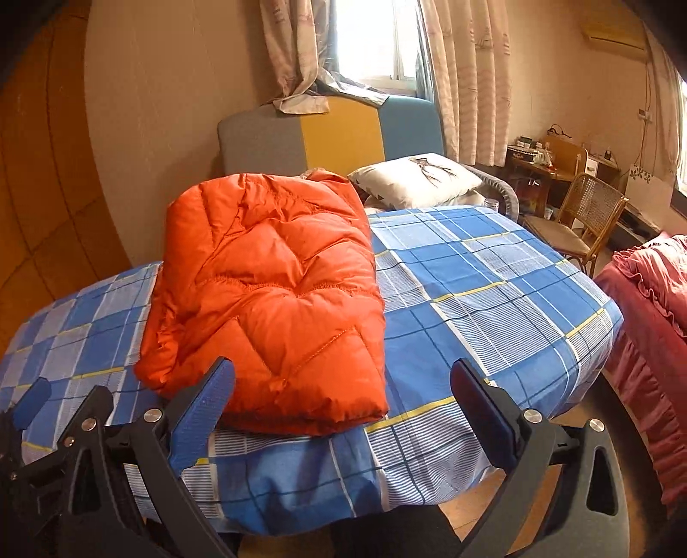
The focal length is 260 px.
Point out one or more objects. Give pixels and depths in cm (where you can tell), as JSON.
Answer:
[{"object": "white pillow", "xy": [416, 180], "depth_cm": 87.9}, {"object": "wicker chair", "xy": [575, 223]}, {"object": "red ruffled cover", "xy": [648, 317]}]

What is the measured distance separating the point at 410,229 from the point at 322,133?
2.518ft

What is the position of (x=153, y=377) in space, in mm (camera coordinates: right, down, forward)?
(-172, 81, 183)

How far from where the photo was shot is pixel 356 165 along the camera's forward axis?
1.13 m

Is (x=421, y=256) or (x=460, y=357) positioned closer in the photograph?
(x=460, y=357)

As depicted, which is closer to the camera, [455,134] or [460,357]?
[460,357]

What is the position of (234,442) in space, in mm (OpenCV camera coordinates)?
(-114, 161, 225)

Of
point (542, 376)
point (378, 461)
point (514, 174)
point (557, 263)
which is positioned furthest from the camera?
point (514, 174)

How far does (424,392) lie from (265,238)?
0.770ft

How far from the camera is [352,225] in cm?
34.0

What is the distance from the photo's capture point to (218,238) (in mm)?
240

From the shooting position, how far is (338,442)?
0.22 meters

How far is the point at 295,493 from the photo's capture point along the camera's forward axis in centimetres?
18.4

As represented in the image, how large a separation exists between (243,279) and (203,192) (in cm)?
11.0

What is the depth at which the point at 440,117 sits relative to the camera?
1.16m

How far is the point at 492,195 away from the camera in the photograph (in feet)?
3.43

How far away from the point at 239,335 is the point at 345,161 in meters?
1.10

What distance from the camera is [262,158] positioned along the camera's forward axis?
1023mm
